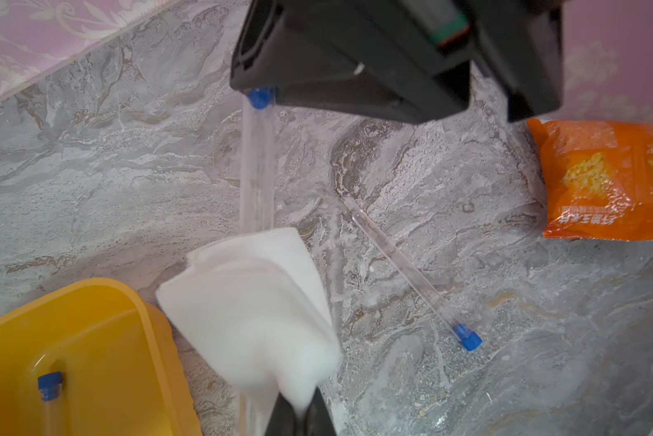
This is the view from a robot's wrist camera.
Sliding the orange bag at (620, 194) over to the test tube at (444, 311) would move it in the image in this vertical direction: down.
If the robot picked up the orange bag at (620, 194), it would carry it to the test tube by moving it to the left in the frame.
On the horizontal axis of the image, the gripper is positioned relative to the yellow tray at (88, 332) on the right.
